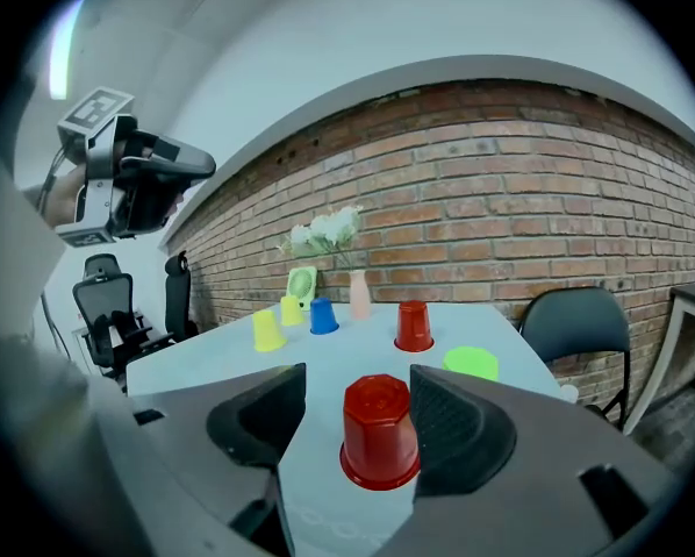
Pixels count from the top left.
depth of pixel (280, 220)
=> 69.9 centimetres, roughly.
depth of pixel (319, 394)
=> 20.8 centimetres, roughly.
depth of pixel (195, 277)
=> 125.9 centimetres, roughly.
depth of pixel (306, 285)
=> 62.4 centimetres, roughly.
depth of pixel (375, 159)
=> 49.1 centimetres, roughly.
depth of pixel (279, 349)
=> 34.2 centimetres, roughly.
